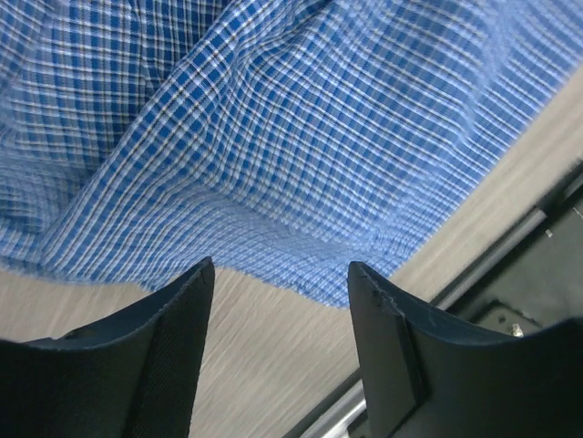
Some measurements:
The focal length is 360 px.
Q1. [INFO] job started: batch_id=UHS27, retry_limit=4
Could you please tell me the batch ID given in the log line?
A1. UHS27

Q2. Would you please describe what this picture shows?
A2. A rumpled blue and white checked cloth lies on a light-coloured surface, with two black gripper fingers at the bottom of the view.

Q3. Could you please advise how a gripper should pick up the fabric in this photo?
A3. Pinch a raised fold or a loose edge gently between the fingers and lift slowly.

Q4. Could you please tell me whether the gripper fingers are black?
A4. Yes, they are black.

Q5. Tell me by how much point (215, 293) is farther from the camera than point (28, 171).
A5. The additional distance from the camera to point (215, 293), beyond point (28, 171), is 0.07 m.

